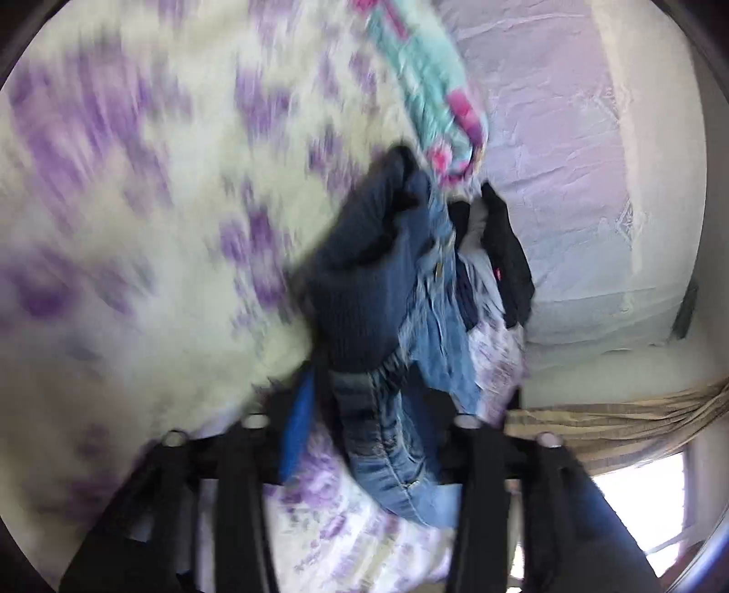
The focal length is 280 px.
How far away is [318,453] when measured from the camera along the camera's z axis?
0.398 ft

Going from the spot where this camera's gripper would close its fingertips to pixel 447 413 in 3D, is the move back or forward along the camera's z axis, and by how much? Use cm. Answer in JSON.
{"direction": "back", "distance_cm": 4.4}

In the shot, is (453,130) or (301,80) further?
(453,130)

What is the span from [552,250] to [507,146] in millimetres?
386

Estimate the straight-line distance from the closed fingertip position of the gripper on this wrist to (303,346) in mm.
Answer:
30

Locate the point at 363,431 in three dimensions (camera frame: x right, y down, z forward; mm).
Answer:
(2, 63, 126)

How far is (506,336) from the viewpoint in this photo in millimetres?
941

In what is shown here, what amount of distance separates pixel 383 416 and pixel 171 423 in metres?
0.092

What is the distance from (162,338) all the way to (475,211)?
0.582 meters

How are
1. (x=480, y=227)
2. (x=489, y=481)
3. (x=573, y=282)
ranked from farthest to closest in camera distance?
(x=573, y=282), (x=480, y=227), (x=489, y=481)

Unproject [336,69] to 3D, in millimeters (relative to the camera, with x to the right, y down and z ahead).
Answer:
(-21, -205, 186)

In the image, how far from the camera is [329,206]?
0.167 metres

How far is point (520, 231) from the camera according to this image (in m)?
0.808

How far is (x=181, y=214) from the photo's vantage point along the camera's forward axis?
77 millimetres

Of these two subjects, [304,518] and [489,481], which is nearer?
[489,481]

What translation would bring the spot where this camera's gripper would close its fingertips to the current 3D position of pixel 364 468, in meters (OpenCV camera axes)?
(0.003, 0.055, 0.001)

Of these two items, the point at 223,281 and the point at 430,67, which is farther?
the point at 430,67

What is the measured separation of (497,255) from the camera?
0.448 m

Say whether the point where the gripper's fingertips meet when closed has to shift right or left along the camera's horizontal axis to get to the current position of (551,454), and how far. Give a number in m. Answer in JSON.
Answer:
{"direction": "right", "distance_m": 0.055}

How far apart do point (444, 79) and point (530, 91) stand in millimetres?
462

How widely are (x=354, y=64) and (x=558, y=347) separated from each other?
1353 millimetres

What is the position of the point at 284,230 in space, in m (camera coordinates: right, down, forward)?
(-0.036, -0.033, 0.128)

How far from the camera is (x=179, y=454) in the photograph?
0.056 m

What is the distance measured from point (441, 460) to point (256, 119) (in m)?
0.158

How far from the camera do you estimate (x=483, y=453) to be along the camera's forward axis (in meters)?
0.063

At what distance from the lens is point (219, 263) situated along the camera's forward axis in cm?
9.2

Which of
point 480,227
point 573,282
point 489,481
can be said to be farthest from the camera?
point 573,282
